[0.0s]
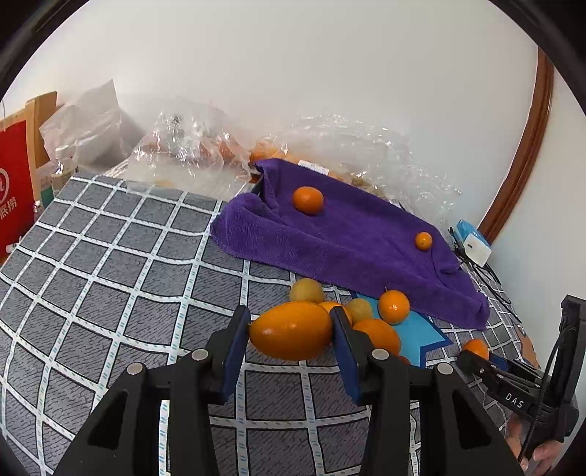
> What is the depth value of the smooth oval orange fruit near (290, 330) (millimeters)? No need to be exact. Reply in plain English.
From the lens, the smooth oval orange fruit near (290, 330) is about 98 millimetres away.
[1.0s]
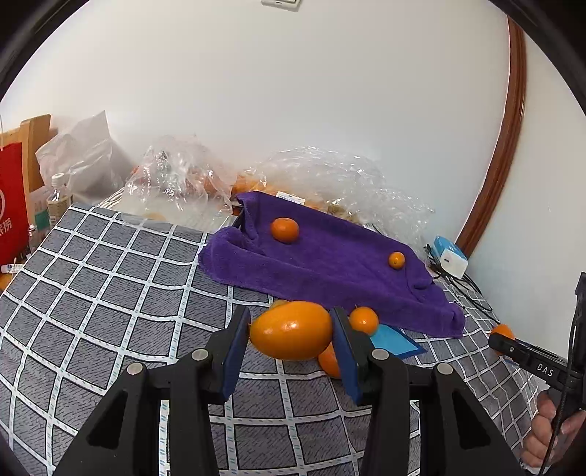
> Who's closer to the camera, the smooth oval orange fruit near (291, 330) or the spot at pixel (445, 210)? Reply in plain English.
Between the smooth oval orange fruit near (291, 330) and the spot at pixel (445, 210), the one that comes first in depth is the smooth oval orange fruit near (291, 330).
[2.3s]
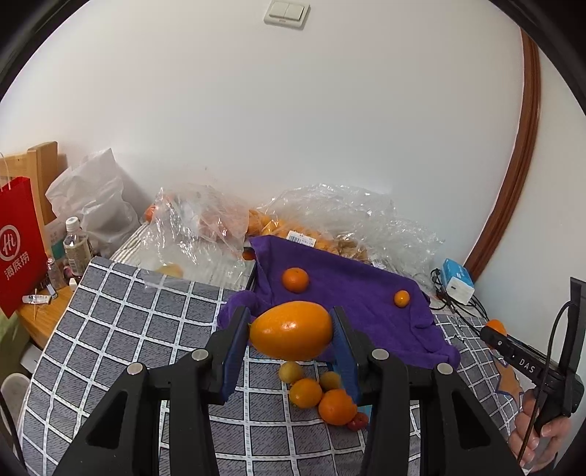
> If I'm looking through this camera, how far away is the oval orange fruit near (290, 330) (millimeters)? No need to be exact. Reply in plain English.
From the viewpoint of this photo, the oval orange fruit near (290, 330) is 97 millimetres away.
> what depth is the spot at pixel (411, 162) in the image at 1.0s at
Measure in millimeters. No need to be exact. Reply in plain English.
The depth at the spot at pixel (411, 162) in the image at 1.0s is 502 millimetres.
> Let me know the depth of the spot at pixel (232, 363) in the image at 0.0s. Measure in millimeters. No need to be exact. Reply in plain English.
The spot at pixel (232, 363) in the image at 0.0s sits 75 millimetres from the camera.
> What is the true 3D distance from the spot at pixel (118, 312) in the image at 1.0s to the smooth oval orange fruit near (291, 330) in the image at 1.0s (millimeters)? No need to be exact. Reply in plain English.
Between the spot at pixel (118, 312) in the image at 1.0s and the smooth oval orange fruit near (291, 330) in the image at 1.0s, the distance is 153 millimetres.
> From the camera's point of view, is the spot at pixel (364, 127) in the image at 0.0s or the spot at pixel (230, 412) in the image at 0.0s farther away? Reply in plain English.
Of the two, the spot at pixel (230, 412) in the image at 0.0s and the spot at pixel (364, 127) in the image at 0.0s, the farther is the spot at pixel (364, 127) in the image at 0.0s.
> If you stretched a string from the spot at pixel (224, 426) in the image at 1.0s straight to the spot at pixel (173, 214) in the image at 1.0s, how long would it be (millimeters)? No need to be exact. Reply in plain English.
In the real scene, the spot at pixel (224, 426) in the image at 1.0s and the spot at pixel (173, 214) in the image at 1.0s are separated by 265 millimetres, point to point.
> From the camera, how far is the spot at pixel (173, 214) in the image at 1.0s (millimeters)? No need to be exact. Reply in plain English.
The camera is separated from the spot at pixel (173, 214) in the image at 1.0s by 278 millimetres.
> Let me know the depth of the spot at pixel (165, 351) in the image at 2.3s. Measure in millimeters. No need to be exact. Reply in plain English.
The spot at pixel (165, 351) in the image at 2.3s lies at roughly 205 millimetres from the camera.
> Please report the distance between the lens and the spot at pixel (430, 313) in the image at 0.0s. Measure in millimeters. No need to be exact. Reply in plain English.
The spot at pixel (430, 313) in the image at 0.0s lies at roughly 217 millimetres from the camera.
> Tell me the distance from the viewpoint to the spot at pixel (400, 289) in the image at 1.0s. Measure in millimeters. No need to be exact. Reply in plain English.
The camera is separated from the spot at pixel (400, 289) in the image at 1.0s by 321 millimetres.
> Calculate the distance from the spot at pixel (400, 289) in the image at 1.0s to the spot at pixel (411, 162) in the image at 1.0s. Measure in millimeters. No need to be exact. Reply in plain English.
Taking depth into account, the spot at pixel (400, 289) in the image at 1.0s and the spot at pixel (411, 162) in the image at 1.0s are 380 millimetres apart.
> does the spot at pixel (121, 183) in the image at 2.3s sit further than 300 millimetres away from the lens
yep
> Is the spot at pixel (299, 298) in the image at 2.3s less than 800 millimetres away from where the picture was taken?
yep
